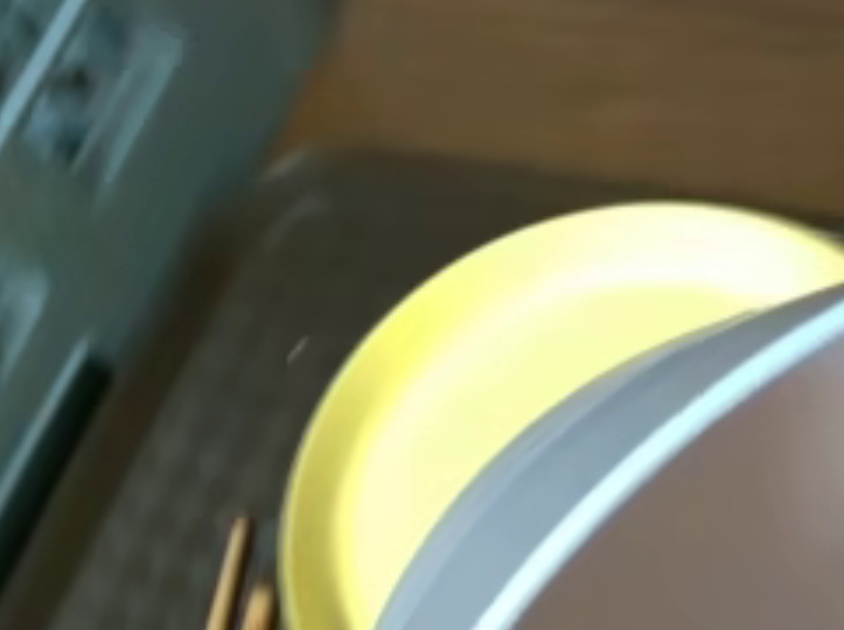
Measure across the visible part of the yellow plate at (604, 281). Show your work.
Physical span: about 16.4 cm
Edges: (281, 592), (726, 207)
Span in pixels = sqrt((726 - 281)^2 + (592 - 207)^2) = 588 px
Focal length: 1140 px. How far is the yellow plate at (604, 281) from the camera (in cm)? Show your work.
Depth = focal length * physical span / span in pixels = 1140 * 16.4 / 588 = 31.8 cm
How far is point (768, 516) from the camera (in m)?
0.13
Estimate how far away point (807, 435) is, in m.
0.12
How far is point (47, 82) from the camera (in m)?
0.34
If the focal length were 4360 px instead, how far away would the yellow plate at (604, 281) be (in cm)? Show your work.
Depth = focal length * physical span / span in pixels = 4360 * 16.4 / 588 = 121.6 cm
